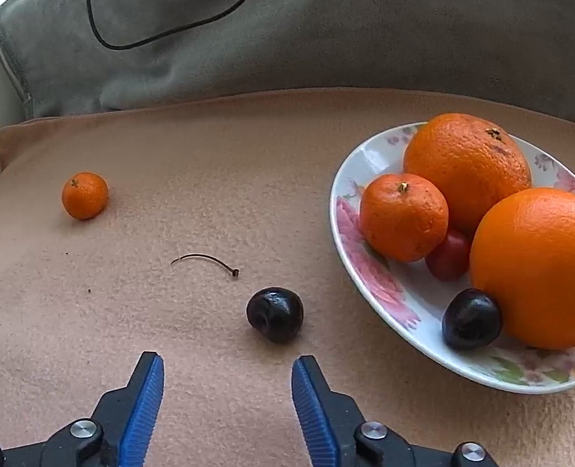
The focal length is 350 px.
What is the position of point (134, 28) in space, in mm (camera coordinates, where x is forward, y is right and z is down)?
(263, -130, -197)

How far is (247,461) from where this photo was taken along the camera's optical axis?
11.4 centimetres

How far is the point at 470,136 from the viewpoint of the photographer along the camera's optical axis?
0.150 m

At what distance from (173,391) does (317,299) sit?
0.264 feet

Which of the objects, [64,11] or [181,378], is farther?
[64,11]

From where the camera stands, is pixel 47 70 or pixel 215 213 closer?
pixel 215 213

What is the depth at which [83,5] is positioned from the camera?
250 millimetres

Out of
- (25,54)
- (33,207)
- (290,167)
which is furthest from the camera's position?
(25,54)

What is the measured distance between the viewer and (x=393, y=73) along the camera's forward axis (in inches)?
10.41

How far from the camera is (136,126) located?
32.4 cm

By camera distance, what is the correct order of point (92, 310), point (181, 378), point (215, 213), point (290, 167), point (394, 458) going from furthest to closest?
point (290, 167) → point (215, 213) → point (92, 310) → point (181, 378) → point (394, 458)

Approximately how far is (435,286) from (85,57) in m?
0.389

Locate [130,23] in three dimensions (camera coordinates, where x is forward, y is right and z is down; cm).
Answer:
(25.9, -13.3, -20.2)

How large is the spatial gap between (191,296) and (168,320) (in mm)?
18

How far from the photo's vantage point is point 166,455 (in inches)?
4.56

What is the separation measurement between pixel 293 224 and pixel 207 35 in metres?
0.193

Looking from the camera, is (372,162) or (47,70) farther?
(47,70)

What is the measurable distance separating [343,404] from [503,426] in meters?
0.086

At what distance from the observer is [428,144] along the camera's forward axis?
163 millimetres

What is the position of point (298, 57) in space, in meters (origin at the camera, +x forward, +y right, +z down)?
(0.261, 0.014, -0.144)

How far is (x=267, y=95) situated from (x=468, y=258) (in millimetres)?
225

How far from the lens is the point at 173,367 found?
14.7 cm

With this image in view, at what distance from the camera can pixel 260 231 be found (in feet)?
0.667
